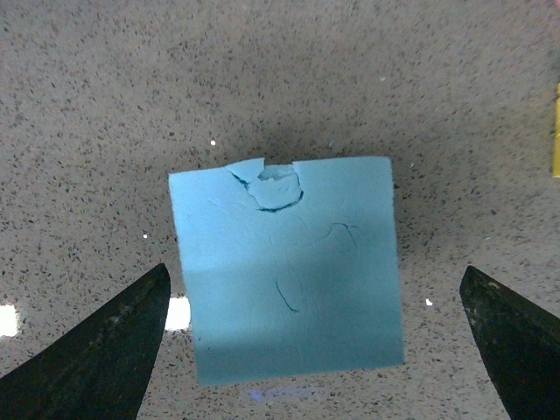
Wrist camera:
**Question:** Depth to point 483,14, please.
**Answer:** about 22.4 cm

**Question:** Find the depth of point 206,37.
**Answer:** about 21.3 cm

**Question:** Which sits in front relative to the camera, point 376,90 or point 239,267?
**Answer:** point 239,267

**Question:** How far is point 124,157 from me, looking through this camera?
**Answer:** about 20.8 cm

